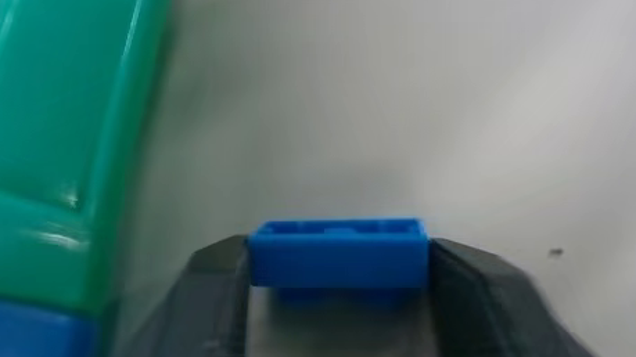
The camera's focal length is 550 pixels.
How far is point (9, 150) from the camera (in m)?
0.086
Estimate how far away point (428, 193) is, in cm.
10.7
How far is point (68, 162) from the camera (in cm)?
9.1
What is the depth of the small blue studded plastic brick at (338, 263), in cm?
10.9
